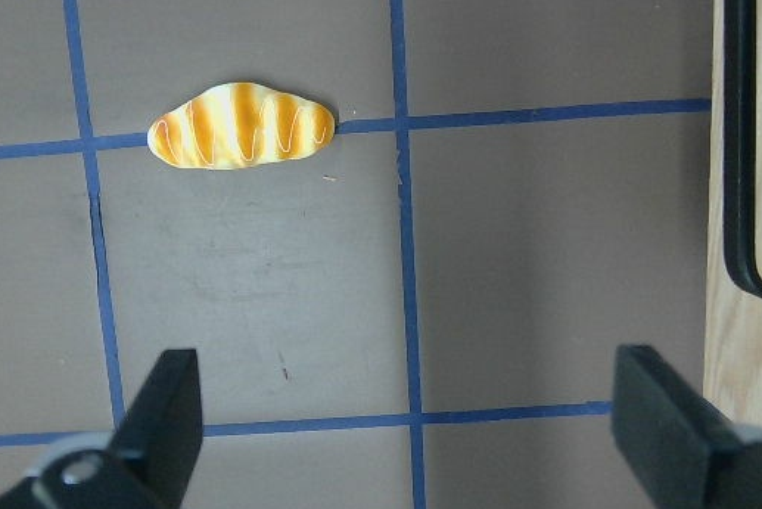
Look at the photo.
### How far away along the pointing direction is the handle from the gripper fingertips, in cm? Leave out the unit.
17.1

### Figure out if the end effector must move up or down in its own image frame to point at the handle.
up

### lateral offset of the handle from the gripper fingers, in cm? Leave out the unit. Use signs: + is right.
+16.0

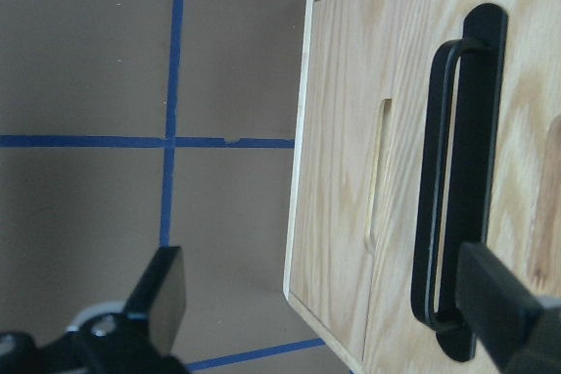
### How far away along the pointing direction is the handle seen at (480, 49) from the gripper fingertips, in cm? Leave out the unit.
11.8

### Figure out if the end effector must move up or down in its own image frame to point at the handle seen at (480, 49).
up

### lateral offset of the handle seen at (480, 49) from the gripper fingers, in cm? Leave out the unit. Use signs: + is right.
+9.5

